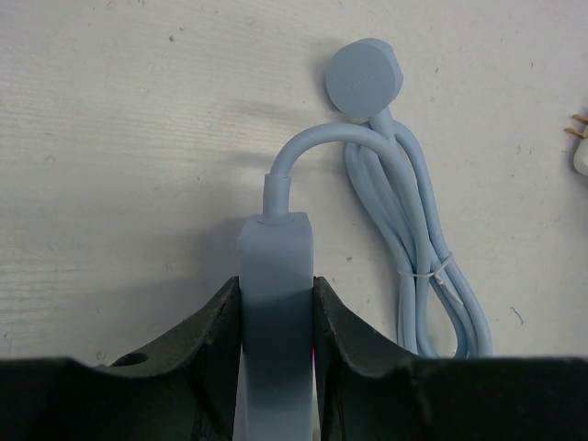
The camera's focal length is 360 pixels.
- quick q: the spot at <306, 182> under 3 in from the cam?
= nope
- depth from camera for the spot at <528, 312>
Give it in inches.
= 11.7
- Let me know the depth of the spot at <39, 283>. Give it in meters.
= 0.143
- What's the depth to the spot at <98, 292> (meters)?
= 0.153
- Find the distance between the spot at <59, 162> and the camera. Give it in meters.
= 0.142
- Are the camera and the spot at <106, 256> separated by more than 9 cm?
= yep
